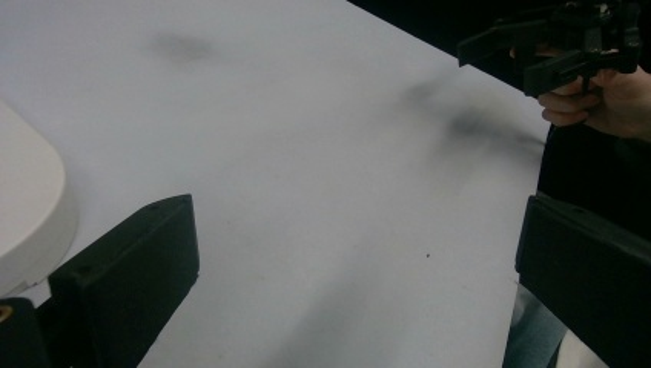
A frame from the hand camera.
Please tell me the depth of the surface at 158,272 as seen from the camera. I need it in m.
Maybe 0.071 m.
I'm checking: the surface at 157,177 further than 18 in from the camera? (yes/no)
no
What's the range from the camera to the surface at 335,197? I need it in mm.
Roughly 237 mm.
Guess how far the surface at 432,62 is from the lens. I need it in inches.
I'd estimate 19.5 in.
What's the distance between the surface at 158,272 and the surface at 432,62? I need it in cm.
50.9 cm
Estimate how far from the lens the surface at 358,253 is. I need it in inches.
Close to 8.2 in.
